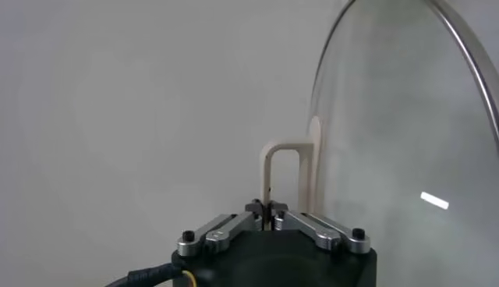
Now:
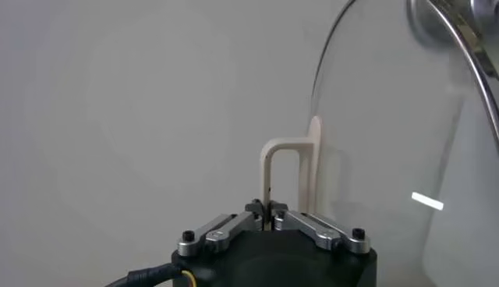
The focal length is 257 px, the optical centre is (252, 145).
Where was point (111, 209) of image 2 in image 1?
[39, 168]
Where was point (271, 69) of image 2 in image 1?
[165, 23]
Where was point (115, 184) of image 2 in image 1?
[39, 143]
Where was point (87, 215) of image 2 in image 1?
[18, 175]
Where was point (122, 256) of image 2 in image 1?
[57, 212]
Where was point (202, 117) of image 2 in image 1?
[109, 74]
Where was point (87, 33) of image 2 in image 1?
out of view
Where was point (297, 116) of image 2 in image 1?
[194, 67]
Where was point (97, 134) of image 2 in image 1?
[14, 96]
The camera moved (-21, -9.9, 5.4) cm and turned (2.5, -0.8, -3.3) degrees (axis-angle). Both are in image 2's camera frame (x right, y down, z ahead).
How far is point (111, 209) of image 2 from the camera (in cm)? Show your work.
In image 1: (39, 168)
Lens distortion: small
With the camera's turn undone = (39, 168) rotated by (-2.5, 0.8, 3.3) degrees = (43, 167)
Parallax in x = 43 - 111 = -68 px
Pixels from centre = 43 - 252 = -209 px
Depth = (focal length * move right - pixels from centre * move ahead) / parallax = (257 * (-21) - (-209) * 5.4) / (-68) = (-5397 - (-1128.6)) / (-68) = -4268.4 / (-68) = 62.8 cm
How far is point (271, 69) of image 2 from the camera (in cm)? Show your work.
In image 1: (165, 23)
Lens distortion: small
With the camera's turn undone = (165, 23) rotated by (-2.5, 0.8, 3.3) degrees = (177, 32)
Parallax in x = 177 - 271 = -94 px
Pixels from centre = 177 - 252 = -75 px
Depth = (focal length * move right - pixels from centre * move ahead) / parallax = (257 * (-21) - (-75) * 5.4) / (-94) = (-5397 - (-405)) / (-94) = -4992 / (-94) = 53.1 cm
